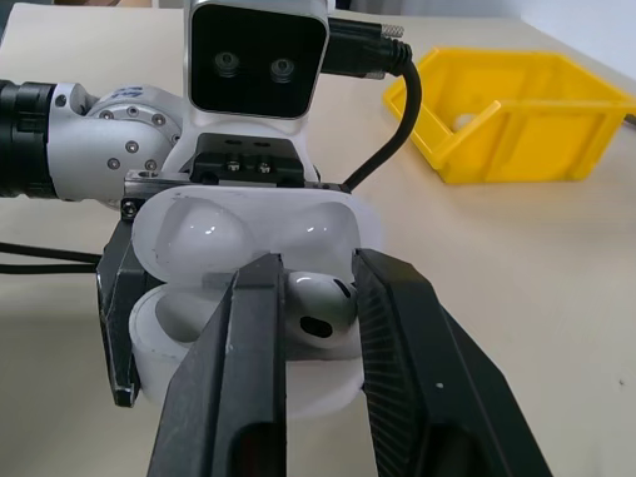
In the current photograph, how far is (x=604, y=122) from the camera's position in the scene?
390 mm

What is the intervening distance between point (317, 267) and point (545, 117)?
32.0 centimetres

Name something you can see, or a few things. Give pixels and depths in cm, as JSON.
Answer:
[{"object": "glossy white rounded case", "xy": [195, 238], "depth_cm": 10.3}, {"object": "tiny white earbud", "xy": [313, 301], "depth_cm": 9.9}]

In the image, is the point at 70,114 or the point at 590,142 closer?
the point at 70,114

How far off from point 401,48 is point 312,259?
8.8 cm

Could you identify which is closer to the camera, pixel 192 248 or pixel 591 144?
pixel 192 248

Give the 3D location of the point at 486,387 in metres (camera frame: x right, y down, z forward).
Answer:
(0.022, 0.020, 0.066)

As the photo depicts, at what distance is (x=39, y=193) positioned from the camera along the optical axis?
0.708 feet

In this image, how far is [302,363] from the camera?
3.90 inches

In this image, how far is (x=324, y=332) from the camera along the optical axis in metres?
0.100

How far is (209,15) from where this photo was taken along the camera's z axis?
0.135m

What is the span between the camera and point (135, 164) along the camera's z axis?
212 mm

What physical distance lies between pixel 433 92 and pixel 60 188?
1.151 ft

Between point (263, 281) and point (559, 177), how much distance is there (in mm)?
395

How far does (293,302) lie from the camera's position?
0.099m

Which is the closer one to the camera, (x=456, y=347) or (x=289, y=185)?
(x=456, y=347)

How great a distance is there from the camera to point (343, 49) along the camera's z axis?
157 mm

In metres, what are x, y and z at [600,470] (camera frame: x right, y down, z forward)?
(0.121, 0.100, 0.214)
